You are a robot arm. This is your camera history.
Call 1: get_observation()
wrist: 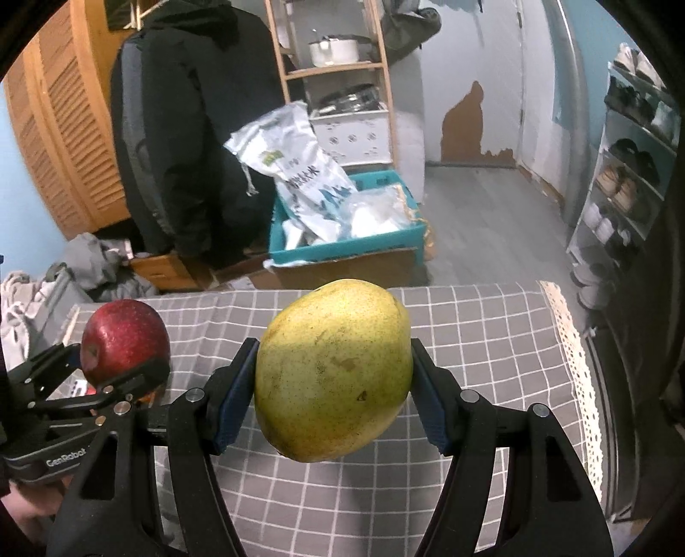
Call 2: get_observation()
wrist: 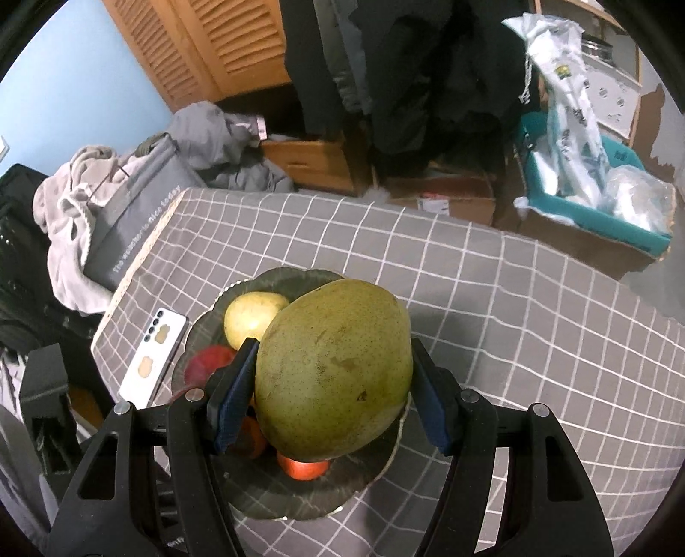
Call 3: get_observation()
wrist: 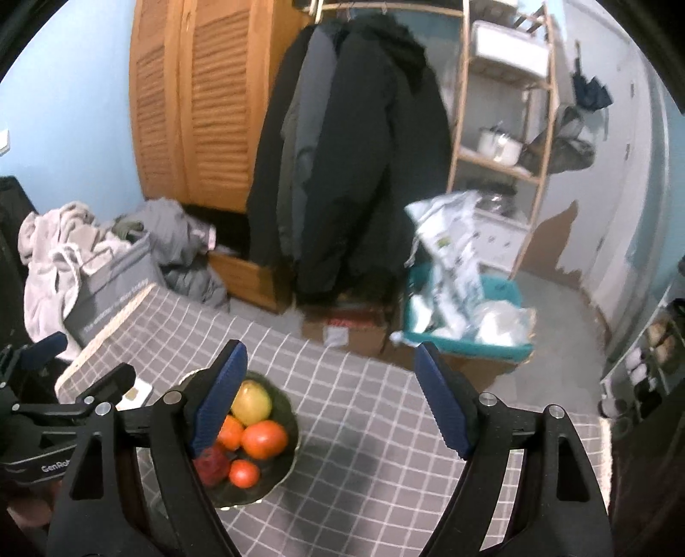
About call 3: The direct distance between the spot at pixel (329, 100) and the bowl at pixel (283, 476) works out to 69 centimeters.
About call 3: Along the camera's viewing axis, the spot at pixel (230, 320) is 51 centimeters out.
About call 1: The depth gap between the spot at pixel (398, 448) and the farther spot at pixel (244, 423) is 4 centimeters.
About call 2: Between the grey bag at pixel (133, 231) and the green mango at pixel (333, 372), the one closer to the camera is the green mango.
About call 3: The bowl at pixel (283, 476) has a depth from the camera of 27 centimeters.
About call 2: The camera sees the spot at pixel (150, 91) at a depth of 68 centimeters.
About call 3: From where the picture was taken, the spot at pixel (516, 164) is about 63 centimeters away.
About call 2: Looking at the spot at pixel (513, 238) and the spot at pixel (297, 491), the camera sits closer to the spot at pixel (297, 491).
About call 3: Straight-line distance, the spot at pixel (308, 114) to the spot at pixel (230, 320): 48 centimeters.
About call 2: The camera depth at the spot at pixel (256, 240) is 36 centimeters.
